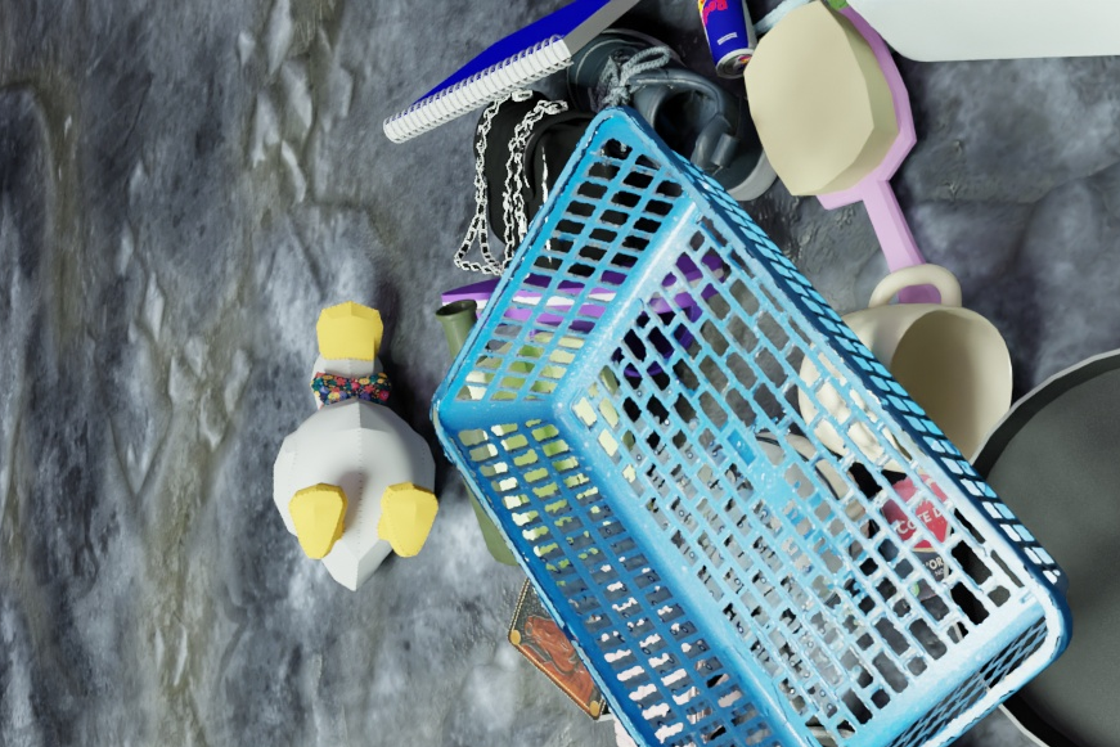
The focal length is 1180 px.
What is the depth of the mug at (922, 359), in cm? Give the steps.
Opposite edges: (798, 392), (1011, 392)
Physical size across the view ≈ 12.5 cm
Apparent size = 1011 − 798 = 213 px
Depth = focal length × physical size ÷ apparent size = 1180 × 12.5 ÷ 213 = 69.2 cm
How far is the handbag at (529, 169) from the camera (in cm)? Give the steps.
Opposite edges: (561, 100), (462, 270)
Physical size across the view ≈ 14.7 cm
Apparent size = √((561 − 462)² + (270 − 100)²) = 197 px
Depth = focal length × physical size ÷ apparent size = 1180 × 14.7 ÷ 197 = 88.1 cm
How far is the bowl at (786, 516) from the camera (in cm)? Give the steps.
Opposite edges: (711, 452), (851, 576)
Physical size across the view ≈ 11.9 cm
Apparent size = √((851 − 711)² + (576 − 452)²) = 187 px
Depth = focal length × physical size ÷ apparent size = 1180 × 11.9 ÷ 187 = 75.1 cm
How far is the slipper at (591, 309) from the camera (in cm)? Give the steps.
Opposite edges: (440, 311), (728, 274)
Physical size across the view ≈ 21.8 cm
Apparent size = √((728 − 440)² + (311 − 274)²) = 290 px
Depth = focal length × physical size ÷ apparent size = 1180 × 21.8 ÷ 290 = 88.7 cm
